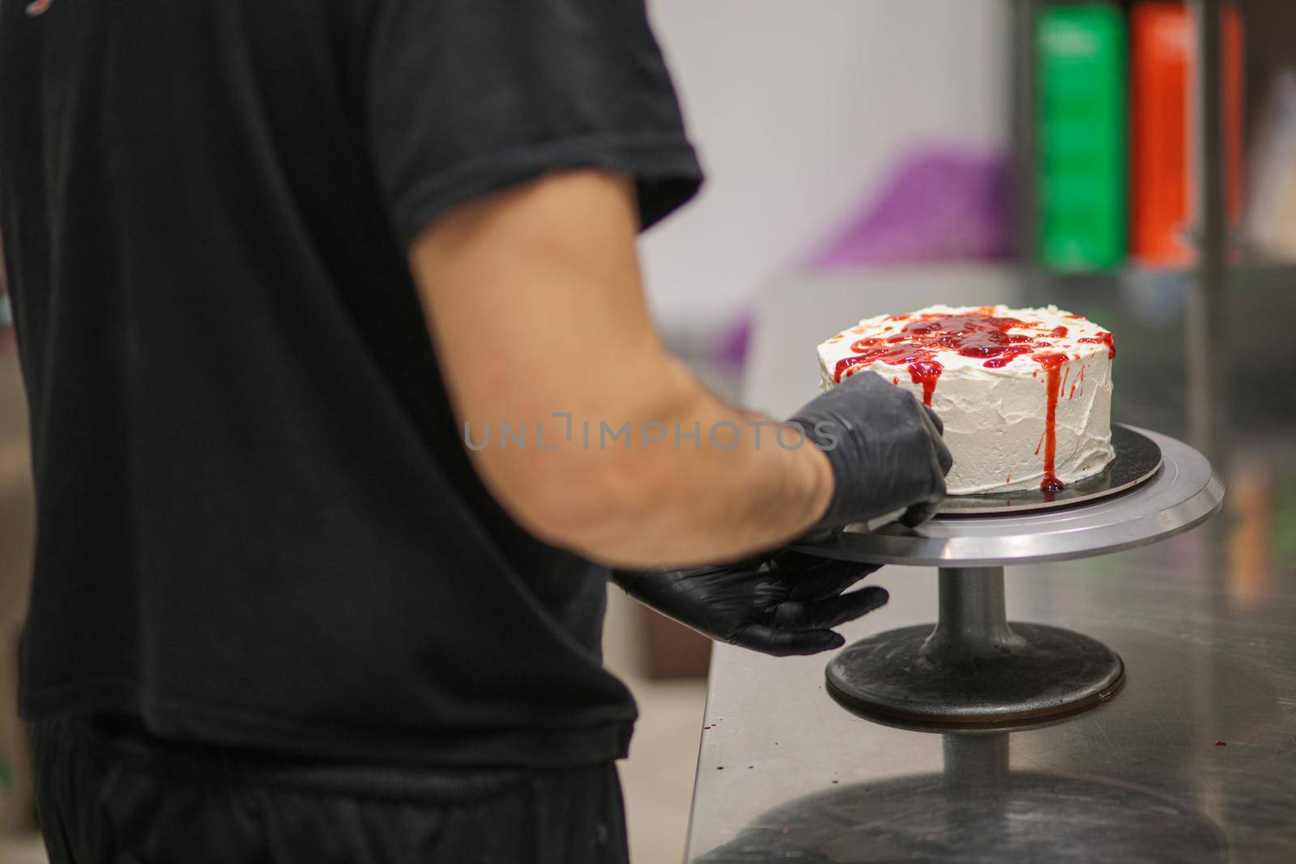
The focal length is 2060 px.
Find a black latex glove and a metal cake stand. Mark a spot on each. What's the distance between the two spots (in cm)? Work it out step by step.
Black latex glove: at (762, 598), depth: about 144.2 cm
Metal cake stand: at (978, 617), depth: about 148.4 cm
Gap in the image plane: about 15.8 cm
Depth gap = 148.4 - 144.2 = 4.2 cm
Distance = sqrt(gap in the image plane^2 + depth gap^2) = sqrt(15.8^2 + 4.2^2) = 16.3 cm
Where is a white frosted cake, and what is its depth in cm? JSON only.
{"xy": [995, 389], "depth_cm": 143.9}
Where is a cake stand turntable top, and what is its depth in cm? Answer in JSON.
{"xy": [1049, 529], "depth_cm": 135.3}
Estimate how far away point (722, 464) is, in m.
1.199
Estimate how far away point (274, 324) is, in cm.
120.8
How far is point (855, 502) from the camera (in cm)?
130.5
